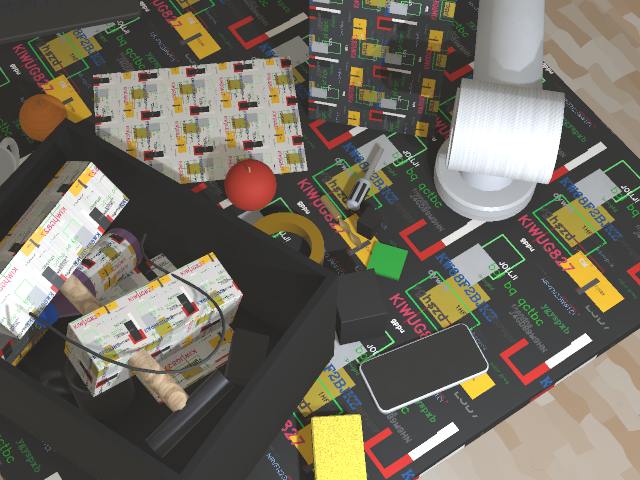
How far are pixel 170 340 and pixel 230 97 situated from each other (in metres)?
0.500

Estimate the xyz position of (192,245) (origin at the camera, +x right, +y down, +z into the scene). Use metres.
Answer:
(-0.163, 0.007, 1.498)

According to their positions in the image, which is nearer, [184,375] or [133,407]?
[184,375]

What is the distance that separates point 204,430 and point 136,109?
0.515m

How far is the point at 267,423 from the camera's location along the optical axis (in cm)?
140.0

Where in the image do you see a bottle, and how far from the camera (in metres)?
(98, 271), 1.437 metres

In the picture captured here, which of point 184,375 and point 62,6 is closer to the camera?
point 184,375

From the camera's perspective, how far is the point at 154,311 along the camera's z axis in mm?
1351

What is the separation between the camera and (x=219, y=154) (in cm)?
168.9

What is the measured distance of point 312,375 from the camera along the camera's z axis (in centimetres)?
148.1

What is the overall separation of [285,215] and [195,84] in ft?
0.919

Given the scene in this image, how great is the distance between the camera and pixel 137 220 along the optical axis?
154.1 centimetres

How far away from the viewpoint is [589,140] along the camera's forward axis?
67.33 inches

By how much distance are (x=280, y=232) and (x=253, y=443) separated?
0.346 metres

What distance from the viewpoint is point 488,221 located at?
1.633 meters

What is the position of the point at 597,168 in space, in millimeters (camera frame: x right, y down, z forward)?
(398, -103, 1686)

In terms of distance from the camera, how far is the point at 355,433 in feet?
4.726

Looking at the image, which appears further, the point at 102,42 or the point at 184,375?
the point at 102,42
